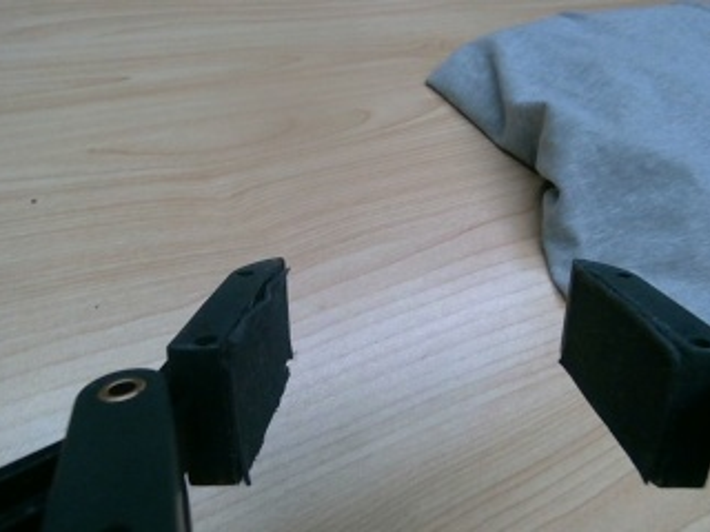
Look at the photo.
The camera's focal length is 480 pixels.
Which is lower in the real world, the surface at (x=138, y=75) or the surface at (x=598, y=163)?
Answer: The surface at (x=138, y=75).
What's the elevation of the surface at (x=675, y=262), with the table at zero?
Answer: 1.9 centimetres.
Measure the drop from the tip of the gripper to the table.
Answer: 6.6 centimetres.
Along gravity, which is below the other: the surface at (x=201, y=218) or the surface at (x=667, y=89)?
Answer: The surface at (x=201, y=218).
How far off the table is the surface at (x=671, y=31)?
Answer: 4.1 centimetres.
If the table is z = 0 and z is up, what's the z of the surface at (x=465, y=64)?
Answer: 1.7 centimetres.
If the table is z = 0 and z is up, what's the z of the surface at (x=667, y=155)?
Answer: 4.1 centimetres.
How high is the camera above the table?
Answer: 15.8 centimetres.
